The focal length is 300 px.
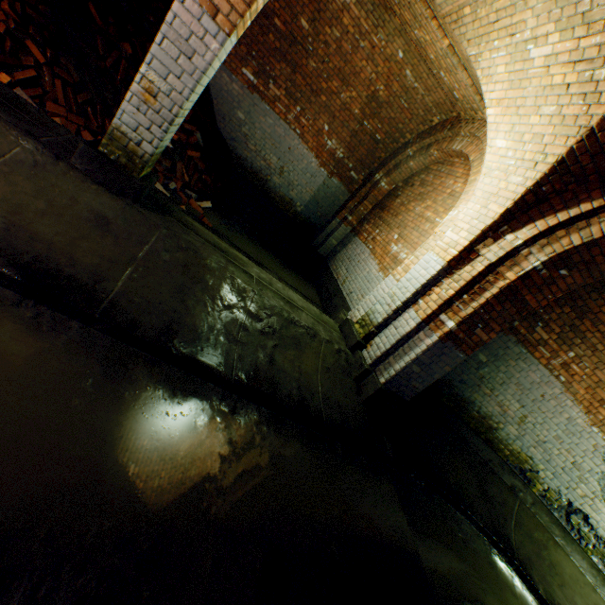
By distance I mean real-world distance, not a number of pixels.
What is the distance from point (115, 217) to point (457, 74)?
19.0 ft

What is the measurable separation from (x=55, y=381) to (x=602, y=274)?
5.36 m

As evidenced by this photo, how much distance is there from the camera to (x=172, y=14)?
8.34 ft

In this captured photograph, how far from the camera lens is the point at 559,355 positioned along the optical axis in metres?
5.04

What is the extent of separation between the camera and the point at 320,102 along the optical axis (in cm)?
716

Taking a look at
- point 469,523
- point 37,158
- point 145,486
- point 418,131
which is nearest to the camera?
point 145,486

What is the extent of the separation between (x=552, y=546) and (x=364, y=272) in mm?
5776

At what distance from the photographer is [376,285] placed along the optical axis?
20.1 feet

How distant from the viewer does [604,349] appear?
15.9 feet

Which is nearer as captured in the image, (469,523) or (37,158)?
(37,158)

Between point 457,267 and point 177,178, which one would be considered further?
point 177,178

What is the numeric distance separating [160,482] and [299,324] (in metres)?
2.51

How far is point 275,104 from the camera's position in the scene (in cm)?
714

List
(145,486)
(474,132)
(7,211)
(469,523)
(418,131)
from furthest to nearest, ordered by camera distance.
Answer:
1. (418,131)
2. (474,132)
3. (469,523)
4. (7,211)
5. (145,486)

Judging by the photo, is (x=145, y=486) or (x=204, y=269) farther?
(x=204, y=269)

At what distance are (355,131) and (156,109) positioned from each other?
19.5 feet

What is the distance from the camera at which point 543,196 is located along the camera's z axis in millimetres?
3611

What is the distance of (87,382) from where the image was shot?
80.0 inches

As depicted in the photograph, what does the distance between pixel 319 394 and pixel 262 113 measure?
6.72 m

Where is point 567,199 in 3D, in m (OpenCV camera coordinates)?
(3.04, -1.18, 3.47)

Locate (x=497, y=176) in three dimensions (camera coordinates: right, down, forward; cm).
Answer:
(260, -168, 402)

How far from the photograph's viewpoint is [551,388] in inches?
206

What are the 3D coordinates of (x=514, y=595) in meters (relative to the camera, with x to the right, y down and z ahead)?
(2.76, 3.81, 3.94)
